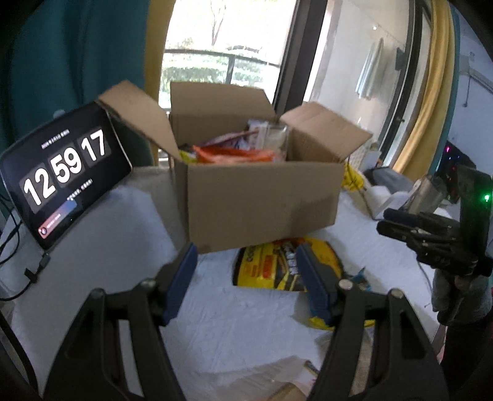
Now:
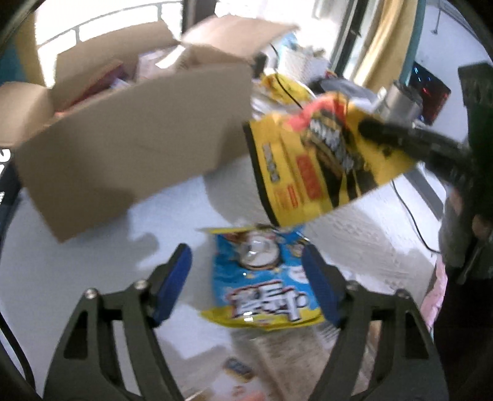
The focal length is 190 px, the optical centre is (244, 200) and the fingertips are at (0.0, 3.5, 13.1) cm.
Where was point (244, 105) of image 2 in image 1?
[336, 193]
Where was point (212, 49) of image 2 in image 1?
[313, 139]
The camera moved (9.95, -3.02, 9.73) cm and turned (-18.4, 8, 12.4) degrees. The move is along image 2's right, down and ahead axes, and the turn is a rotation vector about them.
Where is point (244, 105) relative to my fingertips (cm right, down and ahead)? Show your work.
In image 1: (336, 193)
Lens distortion: too large to triangulate
Depth by eye ≈ 19.6 cm
Right of the camera ≈ 0.0 cm
Down from the camera ≈ -10.7 cm
From the fingertips = (right, down, depth) − fingertips = (0.0, -10.7, 19.6) − (0.0, 3.5, 13.1) = (0.0, -14.2, 6.5) cm
Would closing now pinch that exact spot? no
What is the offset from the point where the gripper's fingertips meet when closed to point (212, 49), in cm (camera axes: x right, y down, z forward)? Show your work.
In image 1: (313, 139)
Lens distortion: too large to triangulate
Depth by eye ≈ 20.9 cm
Right of the camera ≈ -4.7 cm
Down from the camera ≈ -22.0 cm
From the fingertips = (right, down, depth) − fingertips = (-4.7, -22.0, 20.9) − (0.0, 3.5, 13.1) = (-4.7, -25.5, 7.8) cm
Would closing now pinch that exact spot? no
